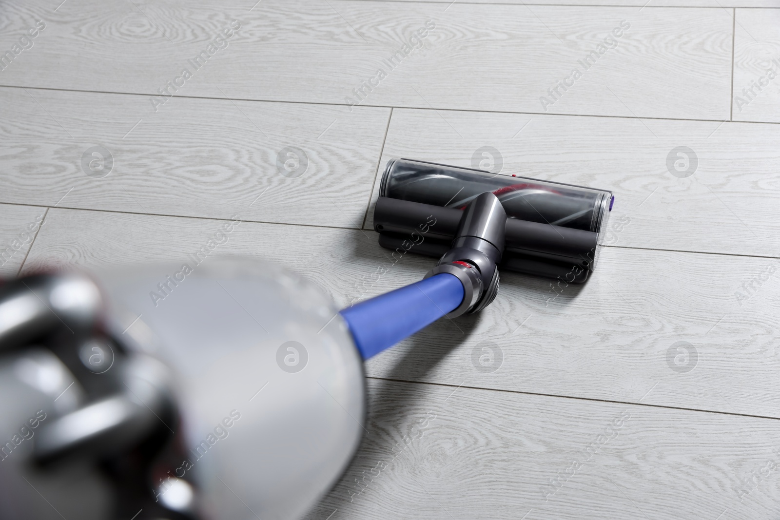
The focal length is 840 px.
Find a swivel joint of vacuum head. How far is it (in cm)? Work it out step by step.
Pixel: (478, 251)
Edge pixels: (469, 312), (486, 192)
Apparent span = sqrt((486 - 469)^2 + (312 - 192)^2) = 121 px
Actual span: about 12.8 cm
Depth = focal length * actual span / apparent span = 840 * 12.8 / 121 = 88.9 cm
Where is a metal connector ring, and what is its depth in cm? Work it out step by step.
Pixel: (466, 280)
Edge pixels: (449, 263), (474, 305)
Apparent span = sqrt((474 - 449)^2 + (305 - 263)^2) = 49 px
Actual span: about 4.9 cm
Depth = focal length * actual span / apparent span = 840 * 4.9 / 49 = 84.0 cm
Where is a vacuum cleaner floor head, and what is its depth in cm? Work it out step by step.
Pixel: (526, 206)
Edge pixels: (378, 199), (598, 234)
Apparent span = sqrt((598 - 378)^2 + (234 - 199)^2) = 223 px
Actual span: about 24.4 cm
Depth = focal length * actual span / apparent span = 840 * 24.4 / 223 = 91.9 cm
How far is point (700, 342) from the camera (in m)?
0.884
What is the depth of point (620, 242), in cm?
95.1
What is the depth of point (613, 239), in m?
0.953
